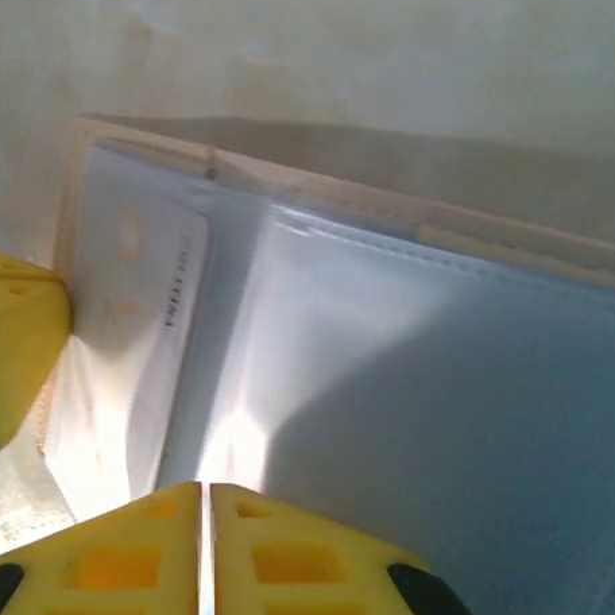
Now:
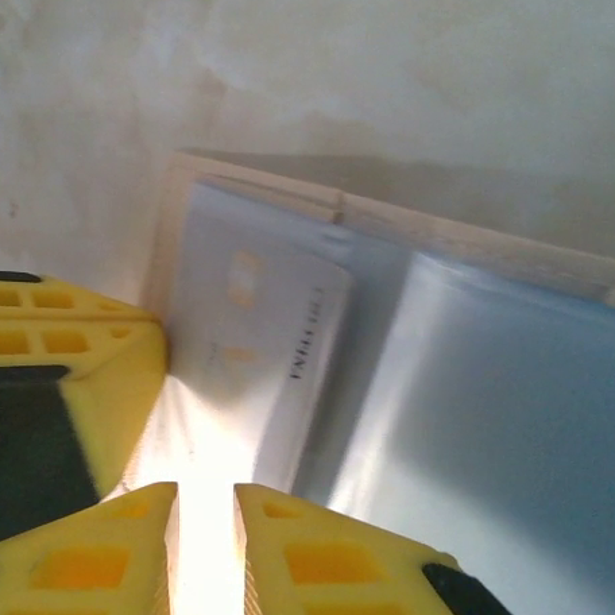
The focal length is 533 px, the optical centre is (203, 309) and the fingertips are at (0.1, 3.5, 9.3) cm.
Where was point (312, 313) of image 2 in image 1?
[181, 263]
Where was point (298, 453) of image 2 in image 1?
[171, 397]
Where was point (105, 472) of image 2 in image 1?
[1, 425]
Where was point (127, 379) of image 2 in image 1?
[24, 333]
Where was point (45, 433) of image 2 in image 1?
out of view
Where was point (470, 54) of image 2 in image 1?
out of view
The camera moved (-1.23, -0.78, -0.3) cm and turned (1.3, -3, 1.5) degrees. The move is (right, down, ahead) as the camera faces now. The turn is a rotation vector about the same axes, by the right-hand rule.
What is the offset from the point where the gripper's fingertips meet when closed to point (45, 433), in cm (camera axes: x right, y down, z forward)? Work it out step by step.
Same point in image 1: out of view, so can't triangulate
Depth by eye ≈ 10.5 cm
Right of the camera = (x − centre x) × depth / focal length = (45 − 203) × 10.5 / 533 = -3.1 cm
Down from the camera = (y − centre y) × depth / focal length = (433 − 309) × 10.5 / 533 = 2.4 cm
From the fingertips = (right, down, depth) − fingertips = (-3.1, 2.4, 10.5) − (0.1, 3.5, 9.3) = (-3.2, -1.1, 1.2) cm
Between the fingers? no
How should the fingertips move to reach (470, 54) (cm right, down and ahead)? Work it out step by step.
Same point in image 1: out of view, so can't triangulate
Depth by eye ≈ 9.1 cm
Right of the camera = (x − centre x) × depth / focal length = (470 − 203) × 9.1 / 533 = 4.6 cm
Down from the camera = (y − centre y) × depth / focal length = (54 − 309) × 9.1 / 533 = -4.4 cm
From the fingertips = (right, down, depth) − fingertips = (4.6, -4.4, 9.1) − (0.1, 3.5, 9.3) = (4.5, -7.9, -0.2) cm
Between the fingers? no
